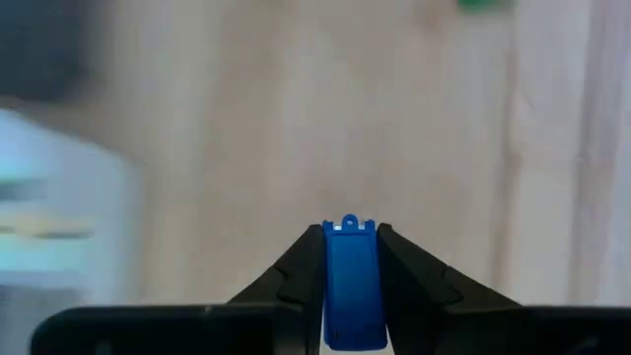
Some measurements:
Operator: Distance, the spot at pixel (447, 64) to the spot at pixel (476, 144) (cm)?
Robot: 5.1
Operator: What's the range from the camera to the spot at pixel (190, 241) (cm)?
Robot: 18.4
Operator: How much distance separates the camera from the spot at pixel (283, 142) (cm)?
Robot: 18.6
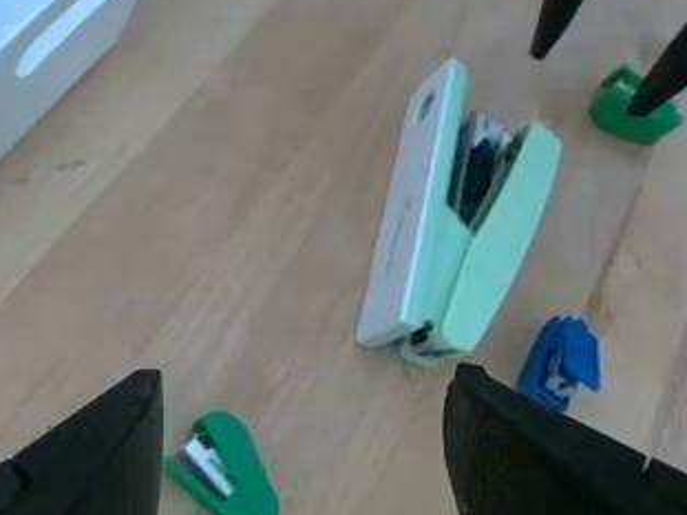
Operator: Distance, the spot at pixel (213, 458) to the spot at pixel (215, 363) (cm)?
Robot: 3.7
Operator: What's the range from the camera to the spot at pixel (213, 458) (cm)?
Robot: 22.0
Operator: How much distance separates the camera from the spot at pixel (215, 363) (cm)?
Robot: 24.6
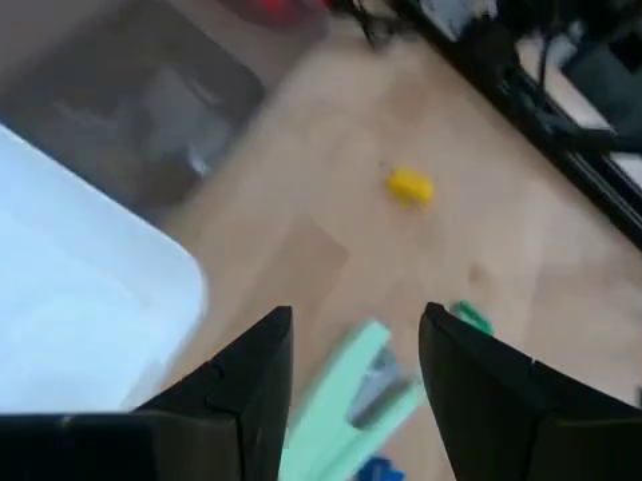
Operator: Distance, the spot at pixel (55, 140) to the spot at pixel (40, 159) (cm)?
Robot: 10.1
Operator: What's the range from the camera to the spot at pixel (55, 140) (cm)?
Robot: 24.9
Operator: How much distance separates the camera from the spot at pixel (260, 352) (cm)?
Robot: 7.8
